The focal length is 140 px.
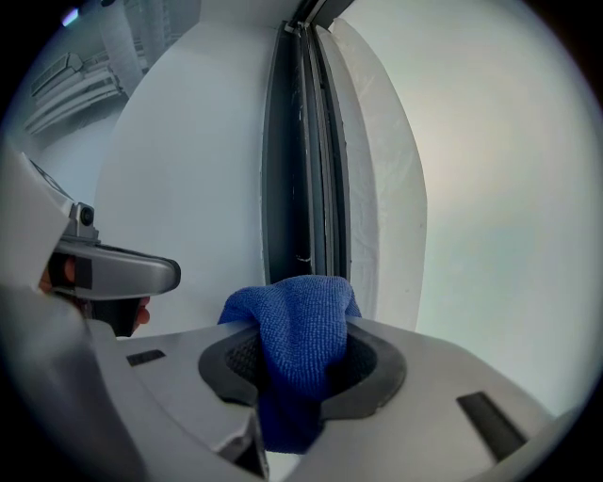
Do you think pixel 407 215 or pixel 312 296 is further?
pixel 407 215

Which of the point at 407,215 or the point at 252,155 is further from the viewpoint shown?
the point at 252,155

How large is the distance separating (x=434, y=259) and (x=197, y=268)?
0.830 ft

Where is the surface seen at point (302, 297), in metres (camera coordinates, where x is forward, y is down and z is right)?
(0.082, 0.034, 0.000)

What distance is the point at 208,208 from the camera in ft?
0.516

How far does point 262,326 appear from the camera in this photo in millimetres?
74

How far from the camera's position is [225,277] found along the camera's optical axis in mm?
167

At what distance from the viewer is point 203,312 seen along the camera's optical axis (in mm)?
154

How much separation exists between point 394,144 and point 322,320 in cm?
18.2

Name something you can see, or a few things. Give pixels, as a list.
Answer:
- cloth (300,320)

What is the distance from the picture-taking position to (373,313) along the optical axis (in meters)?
0.153

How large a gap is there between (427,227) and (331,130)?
0.142 m

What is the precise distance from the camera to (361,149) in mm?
146

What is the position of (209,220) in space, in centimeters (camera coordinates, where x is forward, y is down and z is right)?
(15.8, -2.6, -11.6)

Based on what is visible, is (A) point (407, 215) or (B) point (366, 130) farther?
(B) point (366, 130)

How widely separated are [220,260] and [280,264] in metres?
0.079

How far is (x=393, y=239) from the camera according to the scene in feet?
0.447

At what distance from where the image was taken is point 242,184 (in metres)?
0.175
